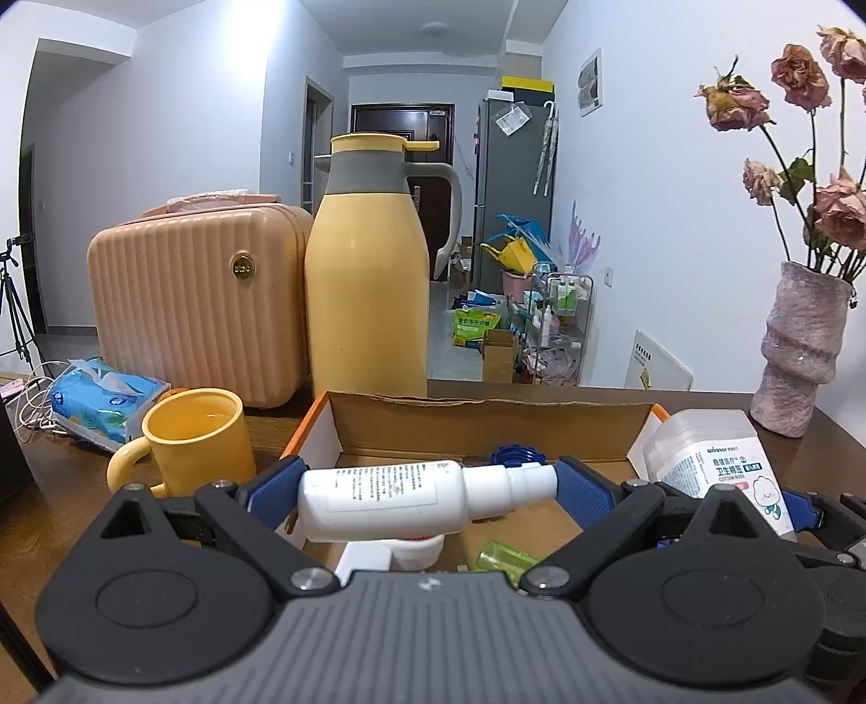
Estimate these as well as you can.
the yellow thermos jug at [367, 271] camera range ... 15.1 inches
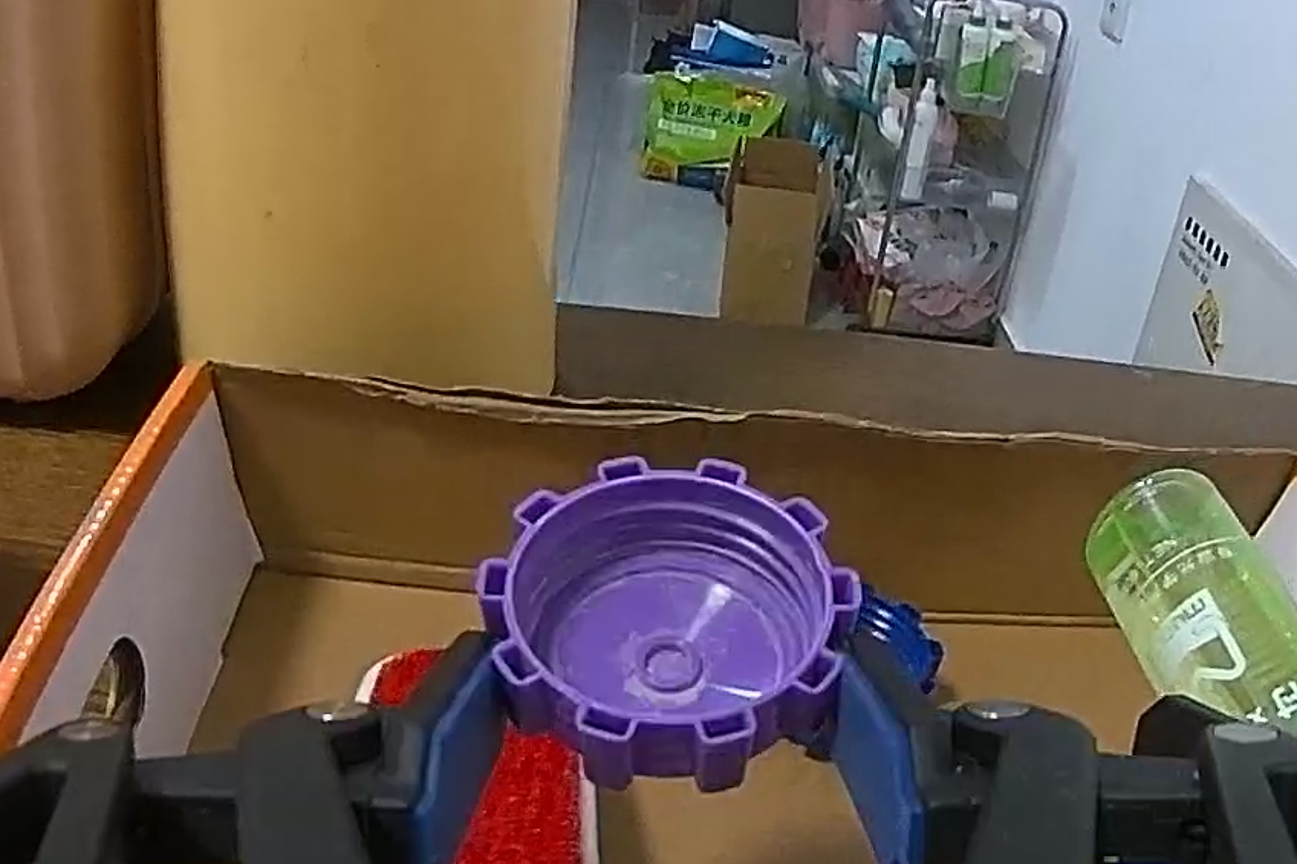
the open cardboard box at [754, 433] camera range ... 11.9 inches
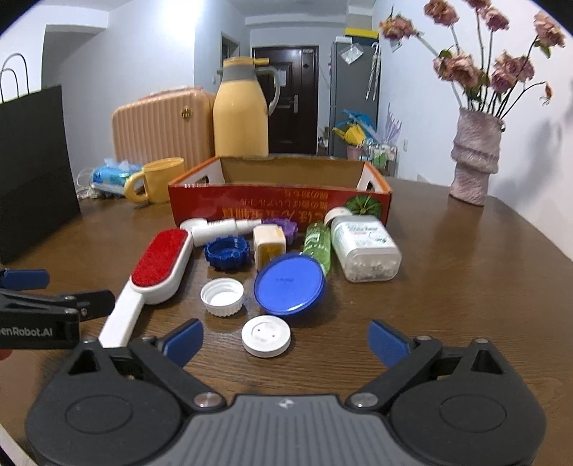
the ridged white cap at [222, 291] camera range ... 9.8 inches
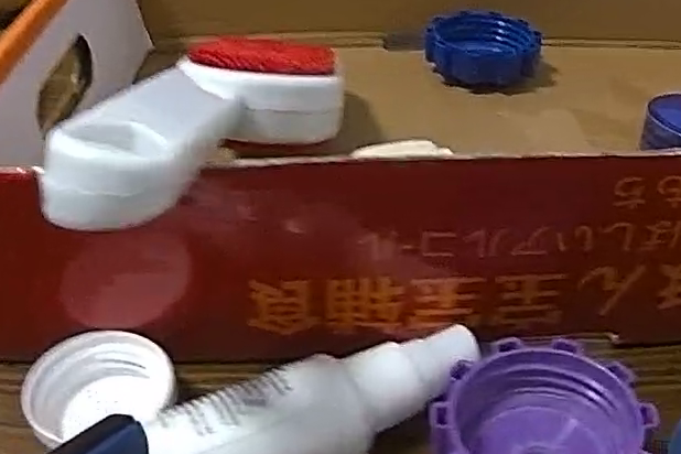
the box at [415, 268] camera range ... 8.2 inches
